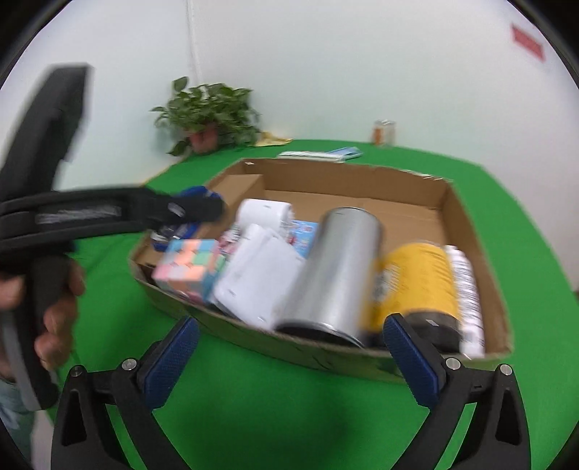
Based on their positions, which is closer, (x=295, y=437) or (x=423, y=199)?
(x=295, y=437)

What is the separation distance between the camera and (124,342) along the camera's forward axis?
21.3 centimetres

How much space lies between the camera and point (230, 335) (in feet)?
0.649

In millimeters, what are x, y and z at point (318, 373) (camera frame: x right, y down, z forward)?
(27, 115, 187)

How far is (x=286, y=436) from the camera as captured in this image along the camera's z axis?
0.465ft

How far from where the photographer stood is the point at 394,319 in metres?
0.101

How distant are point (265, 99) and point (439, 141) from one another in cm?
76.1

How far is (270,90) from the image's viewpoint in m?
0.779

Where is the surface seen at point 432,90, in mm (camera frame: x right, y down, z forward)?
(552, -614, 562)

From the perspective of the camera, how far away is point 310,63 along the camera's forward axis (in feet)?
2.149

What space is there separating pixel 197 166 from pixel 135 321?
65.0 centimetres

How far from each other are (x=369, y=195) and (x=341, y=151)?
1.119ft

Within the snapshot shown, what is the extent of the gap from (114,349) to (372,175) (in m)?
0.500

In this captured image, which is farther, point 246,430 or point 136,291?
point 136,291

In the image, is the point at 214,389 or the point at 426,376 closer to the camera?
the point at 426,376

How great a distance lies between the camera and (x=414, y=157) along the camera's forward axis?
26.04 inches

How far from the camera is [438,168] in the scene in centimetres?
59.0
